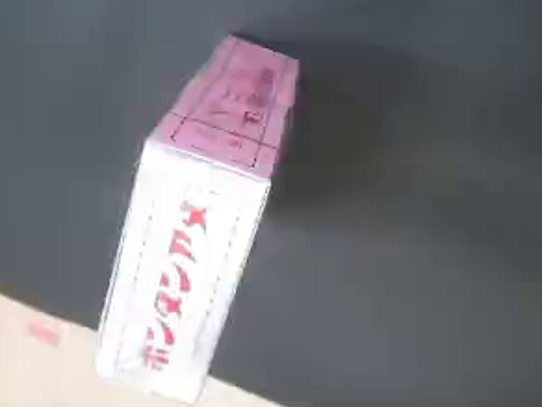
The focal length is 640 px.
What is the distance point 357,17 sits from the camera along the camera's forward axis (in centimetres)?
19.8

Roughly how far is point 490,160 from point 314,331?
0.273 ft

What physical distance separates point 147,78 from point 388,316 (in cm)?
11.8

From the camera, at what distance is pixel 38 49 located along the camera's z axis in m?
0.204

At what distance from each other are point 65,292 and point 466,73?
0.526ft

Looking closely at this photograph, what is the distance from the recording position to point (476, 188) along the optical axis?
0.217 m

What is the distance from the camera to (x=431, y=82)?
205 mm

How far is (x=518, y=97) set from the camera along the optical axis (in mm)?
206

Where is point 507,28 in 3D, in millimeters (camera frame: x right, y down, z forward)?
(65, -48, 199)

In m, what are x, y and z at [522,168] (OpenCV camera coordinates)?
(0.076, -0.010, 0.214)

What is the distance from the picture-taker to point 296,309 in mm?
238

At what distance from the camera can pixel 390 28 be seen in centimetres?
19.9

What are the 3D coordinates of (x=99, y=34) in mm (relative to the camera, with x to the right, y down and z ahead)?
(-53, -53, 201)

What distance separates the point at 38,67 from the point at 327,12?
0.303 ft

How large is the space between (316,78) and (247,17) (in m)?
0.028

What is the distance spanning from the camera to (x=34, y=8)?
19.9 centimetres

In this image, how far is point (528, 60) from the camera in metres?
0.202

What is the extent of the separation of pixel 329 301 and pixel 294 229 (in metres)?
0.031
